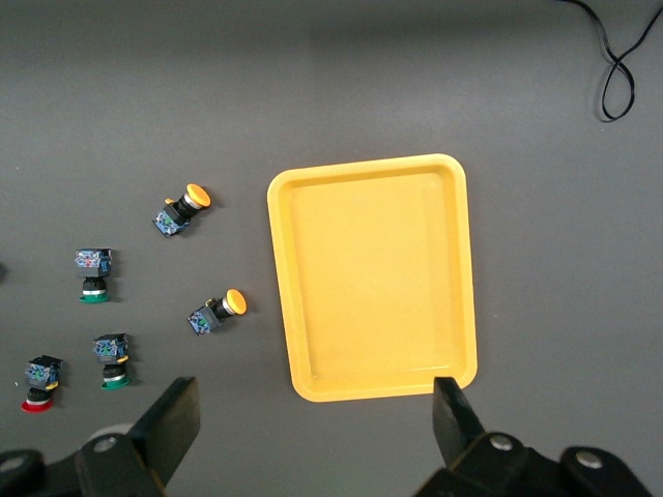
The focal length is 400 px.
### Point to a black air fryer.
no black air fryer in view

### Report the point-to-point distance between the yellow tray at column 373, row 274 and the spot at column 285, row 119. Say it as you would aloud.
twenty-five centimetres

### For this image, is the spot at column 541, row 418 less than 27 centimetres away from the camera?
no

